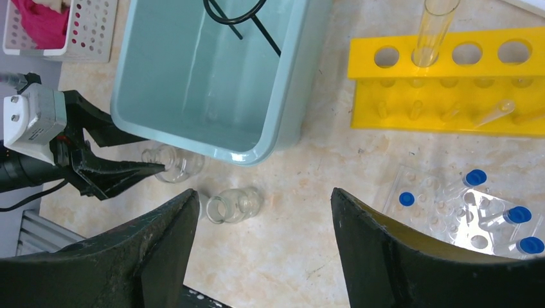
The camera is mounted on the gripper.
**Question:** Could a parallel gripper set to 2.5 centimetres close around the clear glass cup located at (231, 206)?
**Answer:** no

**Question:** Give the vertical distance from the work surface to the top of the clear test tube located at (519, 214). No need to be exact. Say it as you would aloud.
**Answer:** eight centimetres

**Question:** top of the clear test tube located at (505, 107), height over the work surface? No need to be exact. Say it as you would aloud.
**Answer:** nine centimetres

